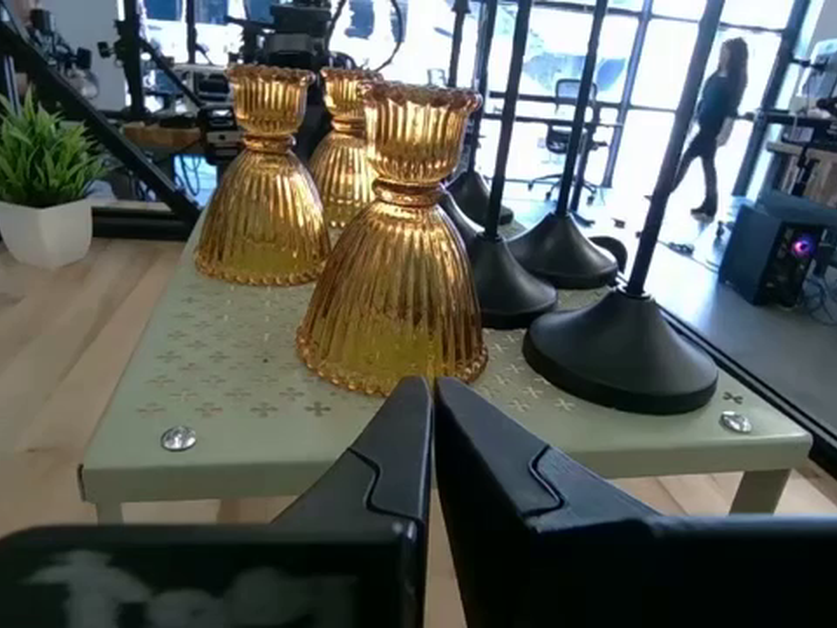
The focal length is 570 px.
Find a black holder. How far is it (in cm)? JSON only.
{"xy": [605, 349], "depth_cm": 19.3}
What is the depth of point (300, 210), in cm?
26.9
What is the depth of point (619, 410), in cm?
18.5
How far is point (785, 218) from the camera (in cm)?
312.5
